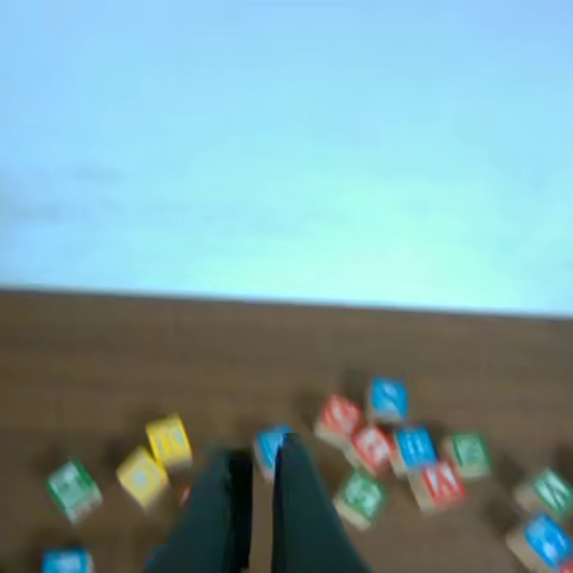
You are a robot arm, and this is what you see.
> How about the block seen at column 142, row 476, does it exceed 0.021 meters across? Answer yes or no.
Yes.
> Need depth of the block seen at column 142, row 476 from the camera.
Depth: 42.4 centimeters.
